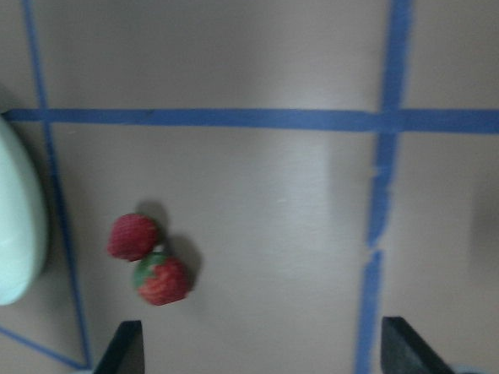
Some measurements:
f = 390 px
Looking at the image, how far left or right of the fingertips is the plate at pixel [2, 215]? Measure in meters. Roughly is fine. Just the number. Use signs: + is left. 0.21
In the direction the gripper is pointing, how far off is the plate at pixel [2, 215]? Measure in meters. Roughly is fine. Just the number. 0.18
